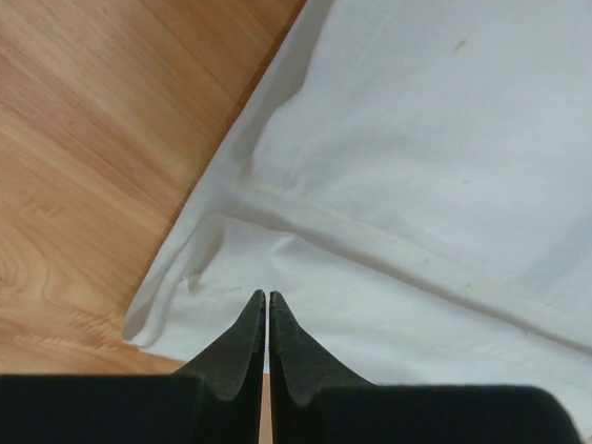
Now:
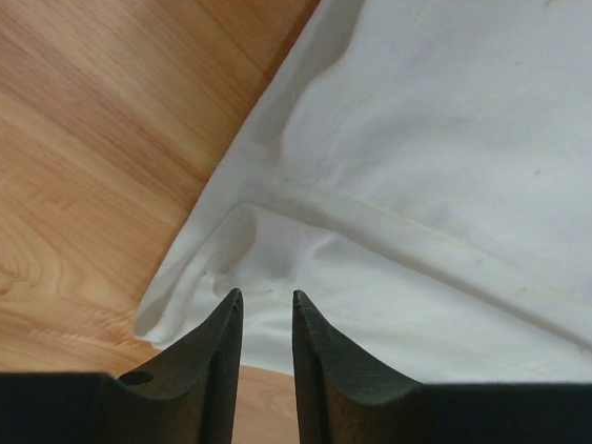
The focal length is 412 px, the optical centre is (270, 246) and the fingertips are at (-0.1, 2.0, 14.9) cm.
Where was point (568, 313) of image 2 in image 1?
[509, 302]
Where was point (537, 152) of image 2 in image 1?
[465, 165]
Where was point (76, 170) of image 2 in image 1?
[67, 181]
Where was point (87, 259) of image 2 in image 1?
[73, 264]
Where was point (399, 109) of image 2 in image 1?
[348, 132]
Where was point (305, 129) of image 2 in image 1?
[273, 149]
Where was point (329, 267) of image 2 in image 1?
[296, 268]
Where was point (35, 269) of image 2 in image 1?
[22, 274]
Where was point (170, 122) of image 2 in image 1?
[154, 139]
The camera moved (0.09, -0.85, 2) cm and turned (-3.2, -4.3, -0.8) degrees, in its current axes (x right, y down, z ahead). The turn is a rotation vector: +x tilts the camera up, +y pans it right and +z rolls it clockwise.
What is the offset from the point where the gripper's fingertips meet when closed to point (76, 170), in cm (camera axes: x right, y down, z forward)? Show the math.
In image 1: (67, 181)
Lens distortion: small
With the camera's turn undone = (67, 181) rotated by (3.2, 4.3, 0.8) degrees = (103, 157)
Disparity in x = 103 - 76 = 27 px
Pixels from centre = 103 - 270 = -167 px
Depth = (focal length × move right - pixels from centre × move ahead) / disparity = (412 × 0.09 - (-167) × 2) / 27 = (37.08 - (-334)) / 27 = 371.08 / 27 = 13.7 cm
Right of the camera = (x - centre x) × depth / focal length = (76 - 270) × 13.7 / 412 = -6.5 cm
Down from the camera = (y - centre y) × depth / focal length = (170 - 246) × 13.7 / 412 = -2.5 cm
From the fingertips = (right, down, depth) - fingertips = (-6.5, -2.5, 13.7) - (-0.1, 2.0, 14.9) = (-6.4, -4.5, -1.2) cm
If I closed now, would that point be between the fingertips? no
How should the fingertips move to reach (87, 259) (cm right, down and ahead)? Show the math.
In image 1: (73, 264)
Lens distortion: small
With the camera's turn undone = (73, 264) rotated by (3.2, 4.3, 0.8) degrees = (110, 238)
Disparity in x = 110 - 87 = 23 px
Pixels from centre = 110 - 270 = -160 px
Depth = (focal length × move right - pixels from centre × move ahead) / disparity = (412 × 0.09 - (-160) × 2) / 23 = (37.08 - (-320)) / 23 = 357.08 / 23 = 15.5 cm
Right of the camera = (x - centre x) × depth / focal length = (87 - 270) × 15.5 / 412 = -6.9 cm
Down from the camera = (y - centre y) × depth / focal length = (259 - 246) × 15.5 / 412 = 0.5 cm
From the fingertips = (right, down, depth) - fingertips = (-6.9, 0.5, 15.5) - (-0.1, 2.0, 14.9) = (-6.8, -1.5, 0.6) cm
If I closed now, would that point be between the fingertips? no
